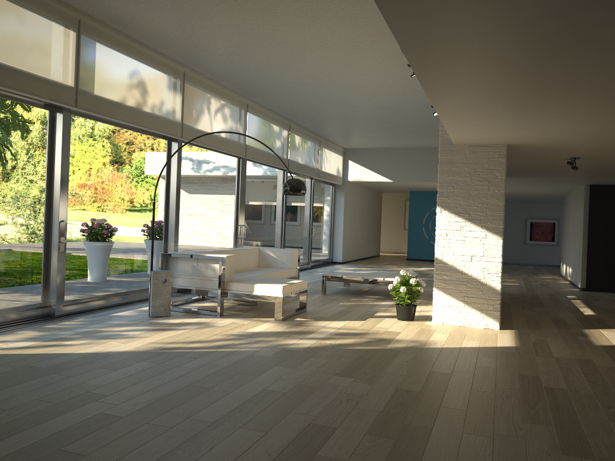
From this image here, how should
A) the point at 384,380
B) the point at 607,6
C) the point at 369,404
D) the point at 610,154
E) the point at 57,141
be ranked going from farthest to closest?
the point at 610,154 → the point at 57,141 → the point at 384,380 → the point at 369,404 → the point at 607,6

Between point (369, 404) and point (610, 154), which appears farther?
point (610, 154)

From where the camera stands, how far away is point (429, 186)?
14.8 meters

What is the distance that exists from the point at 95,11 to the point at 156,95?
1.36 m

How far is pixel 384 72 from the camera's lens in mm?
7016

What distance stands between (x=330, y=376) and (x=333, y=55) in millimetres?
4109

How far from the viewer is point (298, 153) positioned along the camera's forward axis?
11.1 metres

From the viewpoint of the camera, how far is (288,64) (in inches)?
269

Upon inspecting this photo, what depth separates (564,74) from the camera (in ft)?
10.2

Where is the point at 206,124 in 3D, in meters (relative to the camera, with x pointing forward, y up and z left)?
(7.66, 1.51, 1.44)

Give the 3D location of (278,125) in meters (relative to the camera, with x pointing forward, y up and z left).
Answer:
(10.11, 1.98, 0.54)

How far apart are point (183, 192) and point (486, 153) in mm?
3923

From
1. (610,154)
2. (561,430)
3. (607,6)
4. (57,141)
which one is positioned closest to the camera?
(607,6)

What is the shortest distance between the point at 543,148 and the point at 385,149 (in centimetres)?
816

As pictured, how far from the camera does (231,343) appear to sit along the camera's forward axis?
4.59 m

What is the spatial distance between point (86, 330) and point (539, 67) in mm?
4184

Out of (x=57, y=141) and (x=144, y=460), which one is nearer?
(x=144, y=460)

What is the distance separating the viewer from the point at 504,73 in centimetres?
313

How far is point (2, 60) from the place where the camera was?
4537 mm

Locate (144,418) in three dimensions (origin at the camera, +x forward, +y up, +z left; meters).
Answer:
(2.80, -0.97, 0.84)

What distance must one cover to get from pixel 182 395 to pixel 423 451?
56.5 inches

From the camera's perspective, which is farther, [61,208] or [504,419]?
[61,208]

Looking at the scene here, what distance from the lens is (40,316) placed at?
530 centimetres
